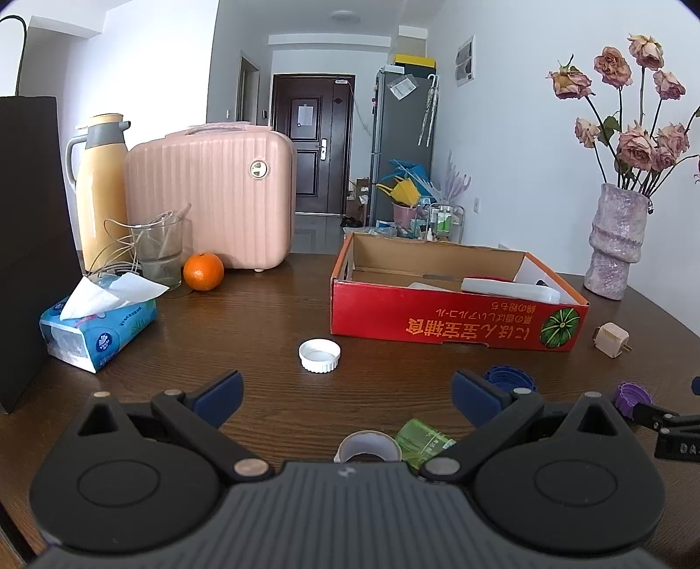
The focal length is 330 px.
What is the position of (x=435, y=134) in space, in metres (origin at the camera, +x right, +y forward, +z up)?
(0.803, 2.702, 1.457)

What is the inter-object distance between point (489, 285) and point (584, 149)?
902mm

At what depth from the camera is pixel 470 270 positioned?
1.813ft

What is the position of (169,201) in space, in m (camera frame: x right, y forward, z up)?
(-0.292, 0.464, 0.147)

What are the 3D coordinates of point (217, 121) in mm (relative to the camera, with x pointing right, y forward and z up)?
(-1169, 2474, 1527)

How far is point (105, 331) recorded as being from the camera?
0.27m

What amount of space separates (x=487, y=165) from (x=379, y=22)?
2805 mm

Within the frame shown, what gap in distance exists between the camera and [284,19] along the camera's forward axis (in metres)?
2.88

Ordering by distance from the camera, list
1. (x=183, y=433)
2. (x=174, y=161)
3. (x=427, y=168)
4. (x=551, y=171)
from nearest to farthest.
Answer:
(x=183, y=433) → (x=174, y=161) → (x=551, y=171) → (x=427, y=168)

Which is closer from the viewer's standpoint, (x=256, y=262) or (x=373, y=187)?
(x=256, y=262)

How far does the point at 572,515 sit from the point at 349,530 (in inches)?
1.56

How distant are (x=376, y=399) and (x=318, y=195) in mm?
4624

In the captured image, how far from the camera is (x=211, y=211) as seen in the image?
479 millimetres

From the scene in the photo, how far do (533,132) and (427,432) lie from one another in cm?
144.8

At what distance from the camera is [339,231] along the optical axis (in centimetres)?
388.8

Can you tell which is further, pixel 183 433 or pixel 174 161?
pixel 174 161

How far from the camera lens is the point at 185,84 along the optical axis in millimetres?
2059

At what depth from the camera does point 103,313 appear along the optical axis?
0.29m

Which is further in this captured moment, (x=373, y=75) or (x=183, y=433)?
(x=373, y=75)

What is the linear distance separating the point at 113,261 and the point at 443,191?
243.0 cm

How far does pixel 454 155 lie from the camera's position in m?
2.23

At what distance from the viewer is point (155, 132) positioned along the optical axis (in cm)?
220.3

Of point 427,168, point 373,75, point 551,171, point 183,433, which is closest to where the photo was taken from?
point 183,433
